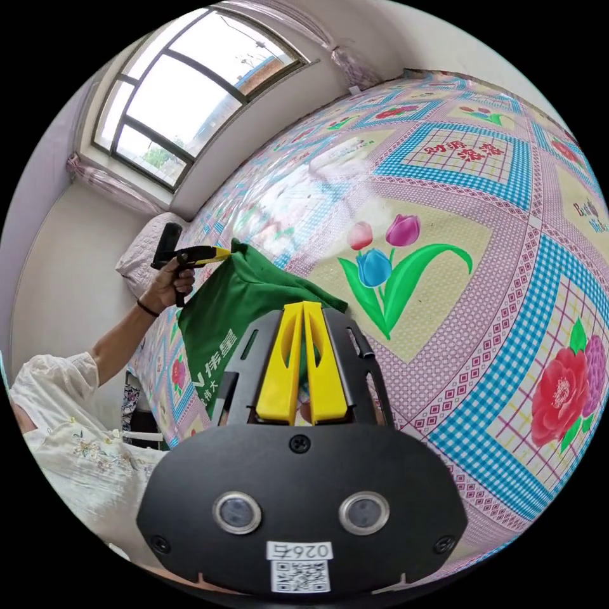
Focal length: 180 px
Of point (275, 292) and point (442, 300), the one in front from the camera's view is point (442, 300).
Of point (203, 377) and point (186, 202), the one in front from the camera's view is point (203, 377).
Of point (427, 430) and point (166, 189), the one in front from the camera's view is point (427, 430).
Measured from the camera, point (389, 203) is 10.1 in away.
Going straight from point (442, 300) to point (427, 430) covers 5.7 in.
